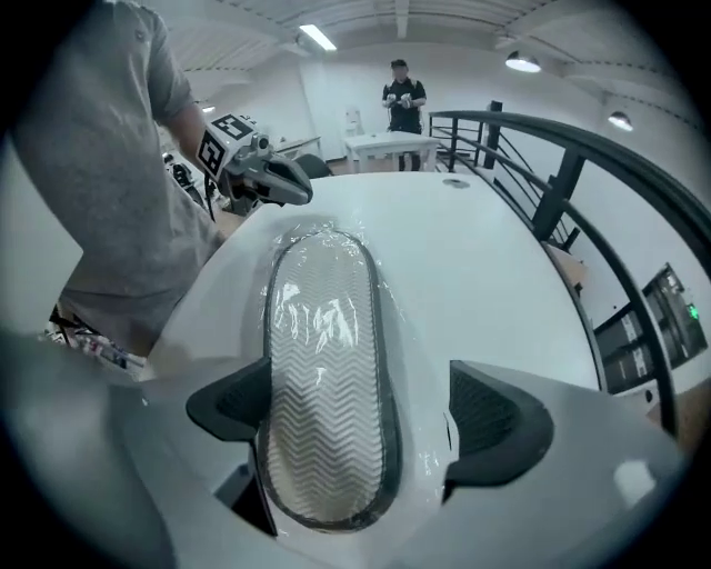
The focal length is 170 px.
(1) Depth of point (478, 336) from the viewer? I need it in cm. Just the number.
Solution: 12.6
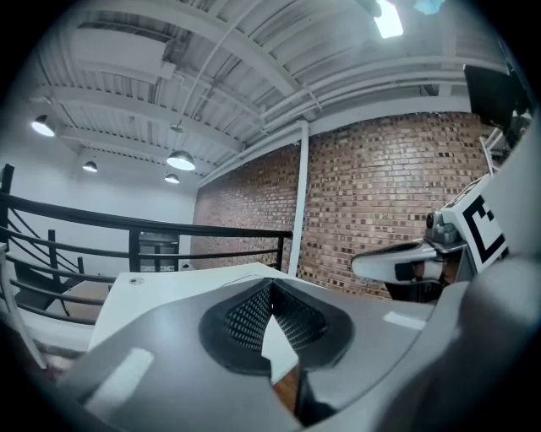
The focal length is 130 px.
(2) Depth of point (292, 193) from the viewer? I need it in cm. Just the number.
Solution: 169.8
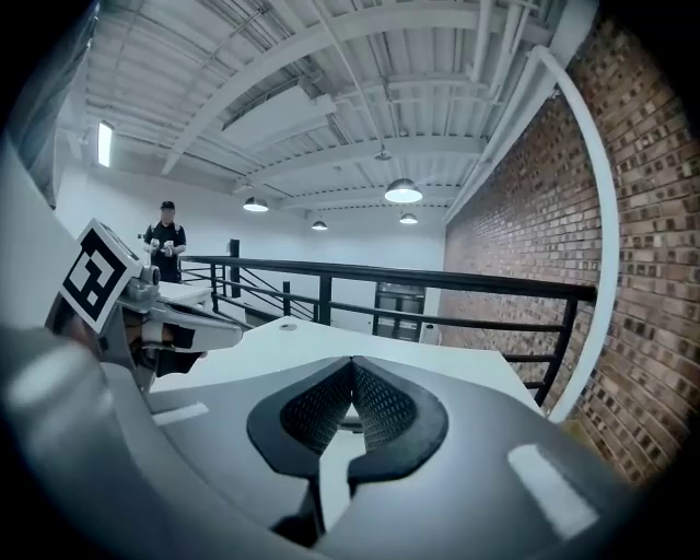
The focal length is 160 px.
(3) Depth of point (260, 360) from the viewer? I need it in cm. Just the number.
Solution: 34.9
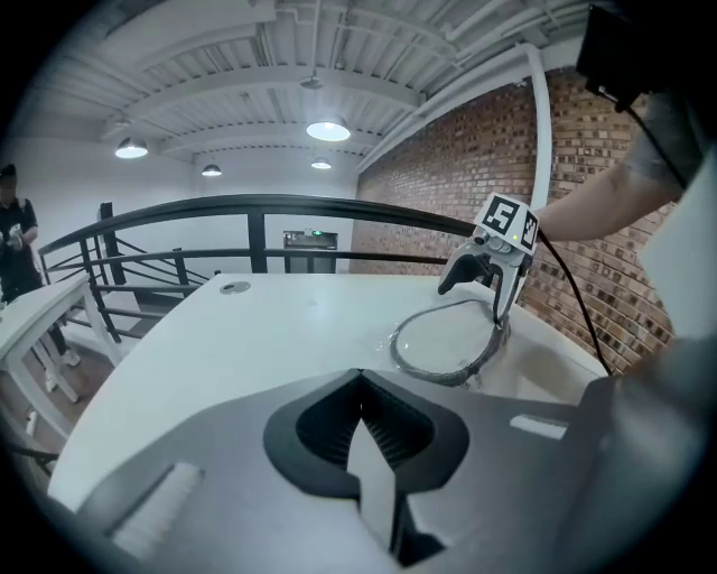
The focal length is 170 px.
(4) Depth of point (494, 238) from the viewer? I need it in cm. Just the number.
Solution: 22.1
